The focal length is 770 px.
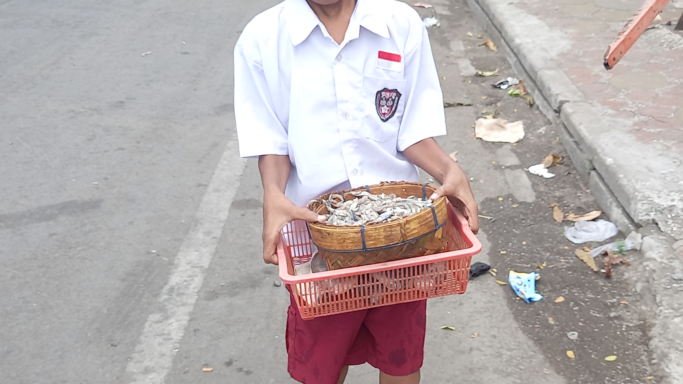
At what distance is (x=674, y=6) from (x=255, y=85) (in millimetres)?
6143

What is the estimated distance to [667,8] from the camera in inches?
269

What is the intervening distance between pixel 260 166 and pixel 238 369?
110 centimetres

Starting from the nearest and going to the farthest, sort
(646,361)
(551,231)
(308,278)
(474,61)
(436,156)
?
(308,278) → (436,156) → (646,361) → (551,231) → (474,61)

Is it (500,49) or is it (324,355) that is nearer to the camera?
(324,355)

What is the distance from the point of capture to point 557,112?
15.6ft

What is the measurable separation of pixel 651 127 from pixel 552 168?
0.58 meters

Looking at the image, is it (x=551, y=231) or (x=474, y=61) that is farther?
(x=474, y=61)

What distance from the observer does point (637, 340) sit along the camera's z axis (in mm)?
2831

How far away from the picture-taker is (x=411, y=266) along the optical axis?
5.43ft

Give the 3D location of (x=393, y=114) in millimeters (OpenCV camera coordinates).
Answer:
(130, -194, 1916)

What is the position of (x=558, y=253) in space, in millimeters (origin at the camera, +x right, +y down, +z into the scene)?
(992, 280, 3478)

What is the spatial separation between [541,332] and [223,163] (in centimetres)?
220

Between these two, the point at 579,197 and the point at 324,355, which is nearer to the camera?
the point at 324,355

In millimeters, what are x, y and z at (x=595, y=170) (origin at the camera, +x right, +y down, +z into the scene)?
(1336, -113, 3985)

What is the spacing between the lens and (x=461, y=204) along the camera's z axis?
1788 mm

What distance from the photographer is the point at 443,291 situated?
1684 millimetres

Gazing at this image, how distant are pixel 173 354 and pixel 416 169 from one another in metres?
1.33

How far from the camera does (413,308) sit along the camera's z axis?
199cm

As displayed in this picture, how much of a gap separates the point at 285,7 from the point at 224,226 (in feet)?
6.85

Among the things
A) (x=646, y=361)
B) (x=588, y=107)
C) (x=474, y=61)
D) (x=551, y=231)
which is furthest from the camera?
(x=474, y=61)

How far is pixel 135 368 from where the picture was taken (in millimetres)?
2779

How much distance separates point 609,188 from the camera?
3763 mm
